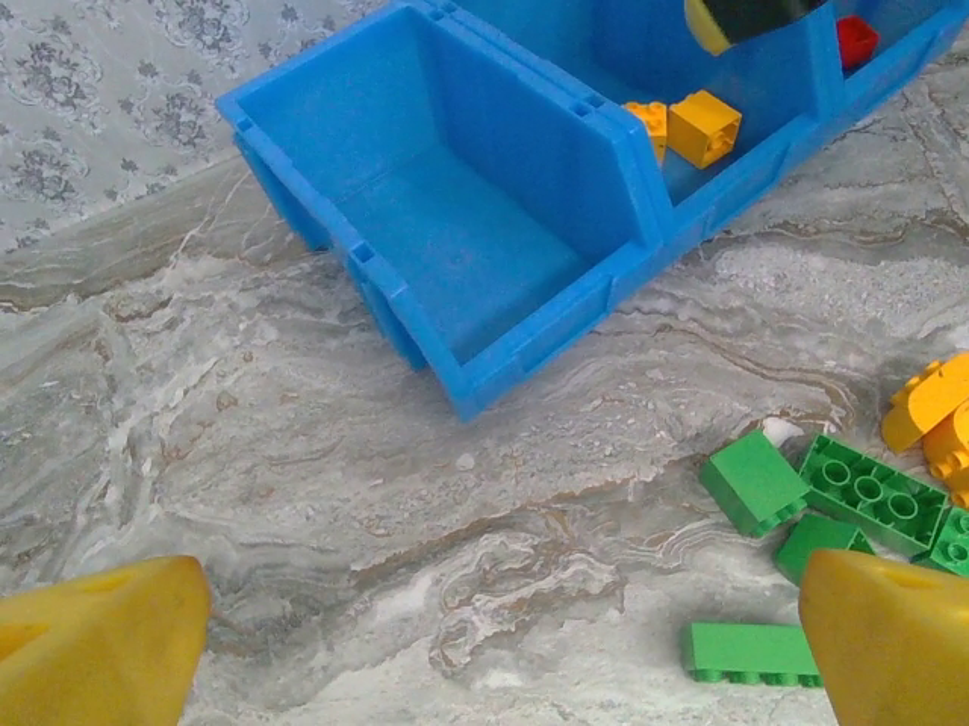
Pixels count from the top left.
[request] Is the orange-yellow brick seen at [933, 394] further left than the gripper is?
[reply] Nope
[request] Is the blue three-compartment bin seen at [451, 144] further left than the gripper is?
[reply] Yep
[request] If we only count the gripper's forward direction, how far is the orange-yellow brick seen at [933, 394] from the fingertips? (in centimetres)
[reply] 20.0 centimetres
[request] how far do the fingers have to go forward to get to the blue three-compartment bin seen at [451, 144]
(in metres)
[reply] 0.424 metres
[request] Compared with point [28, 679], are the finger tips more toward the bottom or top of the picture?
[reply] Top
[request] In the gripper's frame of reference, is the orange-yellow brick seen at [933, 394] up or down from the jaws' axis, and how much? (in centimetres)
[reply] Down 7.2 centimetres
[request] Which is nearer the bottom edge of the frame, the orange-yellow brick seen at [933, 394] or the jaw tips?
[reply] The jaw tips
